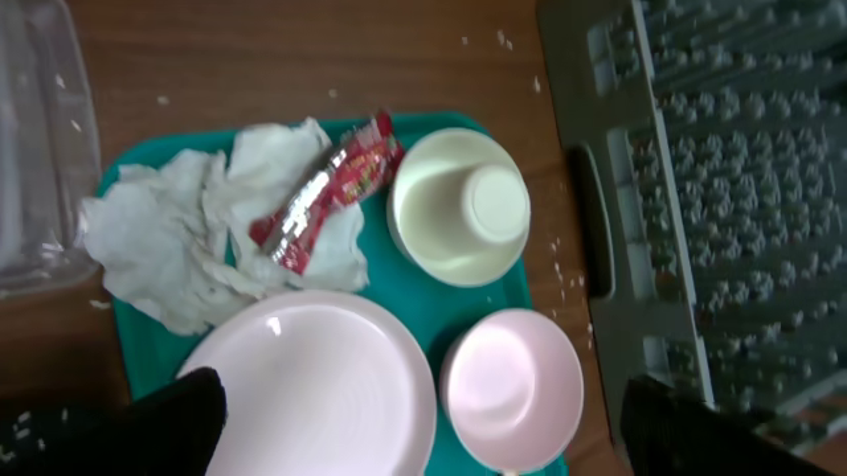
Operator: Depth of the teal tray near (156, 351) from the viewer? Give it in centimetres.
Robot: The teal tray near (156, 351) sits about 27.4 cm away.
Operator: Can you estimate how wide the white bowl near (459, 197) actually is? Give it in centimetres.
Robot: Maybe 10.1 cm.
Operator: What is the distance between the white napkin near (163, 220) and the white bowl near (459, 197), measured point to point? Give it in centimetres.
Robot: I get 18.6 cm.
